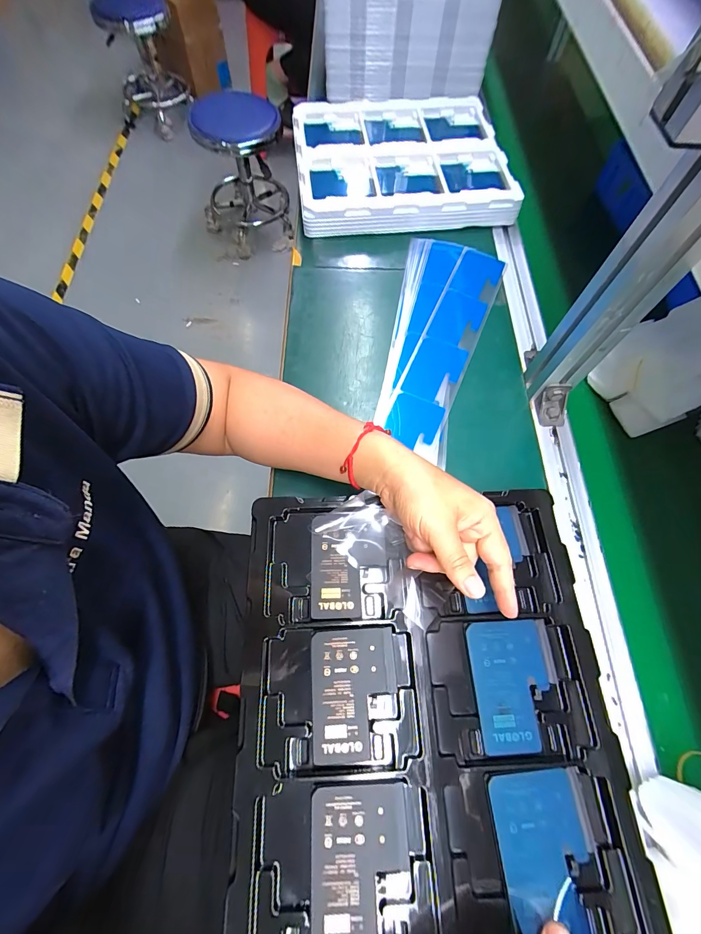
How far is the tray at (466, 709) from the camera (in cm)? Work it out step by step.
Endpoints: (225, 927), (669, 927)
True size ≈ 34.5 cm
Size in pixels = 669 - 225 = 444 px
Focal length ≈ 360 px
Distance = focal length · true size / size in pixels = 360 · 34.5 / 444 = 28.0 cm
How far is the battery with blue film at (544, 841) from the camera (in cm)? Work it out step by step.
Endpoints: (542, 769), (573, 933)
True size ≈ 11.3 cm
Size in pixels = √((573 - 542)² + (933 - 769)²) = 167 px
Distance = focal length · true size / size in pixels = 360 · 11.3 / 167 = 24.4 cm
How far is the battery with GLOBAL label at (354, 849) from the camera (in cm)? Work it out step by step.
Endpoints: (361, 784), (360, 933)
True size ≈ 10.0 cm
Size in pixels = √((361 - 360)² + (933 - 784)²) = 149 px
Distance = focal length · true size / size in pixels = 360 · 10.0 / 149 = 24.2 cm
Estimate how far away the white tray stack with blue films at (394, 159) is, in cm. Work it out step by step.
Endpoints: (297, 171), (506, 158)
True size ≈ 33.9 cm
Size in pixels = √((506 - 297)² + (171 - 158)²) = 209 px
Distance = focal length · true size / size in pixels = 360 · 33.9 / 209 = 58.4 cm
